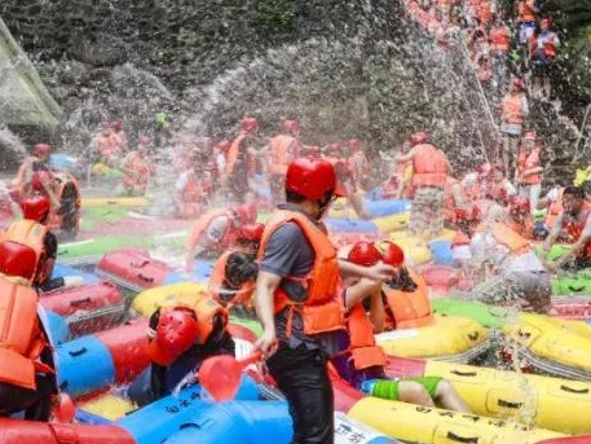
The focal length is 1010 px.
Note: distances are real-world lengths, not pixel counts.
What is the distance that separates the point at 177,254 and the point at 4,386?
6.62m

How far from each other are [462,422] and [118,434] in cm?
178

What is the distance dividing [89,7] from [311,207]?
17.1 meters

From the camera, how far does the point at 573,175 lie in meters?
16.3

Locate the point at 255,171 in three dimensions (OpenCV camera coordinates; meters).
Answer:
(-0.60, -0.76, 15.28)

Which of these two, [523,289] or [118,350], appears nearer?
[118,350]

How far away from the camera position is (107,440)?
5031mm

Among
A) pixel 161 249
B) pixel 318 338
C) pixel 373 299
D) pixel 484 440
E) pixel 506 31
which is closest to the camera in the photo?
pixel 318 338

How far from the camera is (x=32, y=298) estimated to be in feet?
15.7

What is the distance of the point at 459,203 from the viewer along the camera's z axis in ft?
38.9

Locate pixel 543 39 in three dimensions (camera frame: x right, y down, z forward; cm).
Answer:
(417, -306, 1681)

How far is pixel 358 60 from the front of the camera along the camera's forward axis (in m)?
19.3

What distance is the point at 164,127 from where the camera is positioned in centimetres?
1997

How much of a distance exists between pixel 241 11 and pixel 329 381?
16.5 meters

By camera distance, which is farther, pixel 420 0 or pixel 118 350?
pixel 420 0

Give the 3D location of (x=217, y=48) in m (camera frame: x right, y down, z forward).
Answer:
(-1.54, -3.46, 20.21)

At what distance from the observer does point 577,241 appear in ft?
32.2

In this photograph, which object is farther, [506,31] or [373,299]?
[506,31]

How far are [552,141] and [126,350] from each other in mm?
11594

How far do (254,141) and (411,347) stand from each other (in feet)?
35.9

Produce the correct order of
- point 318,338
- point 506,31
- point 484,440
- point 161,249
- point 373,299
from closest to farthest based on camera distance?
1. point 318,338
2. point 484,440
3. point 373,299
4. point 161,249
5. point 506,31

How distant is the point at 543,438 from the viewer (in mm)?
5136

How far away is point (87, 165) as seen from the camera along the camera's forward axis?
19.0 meters
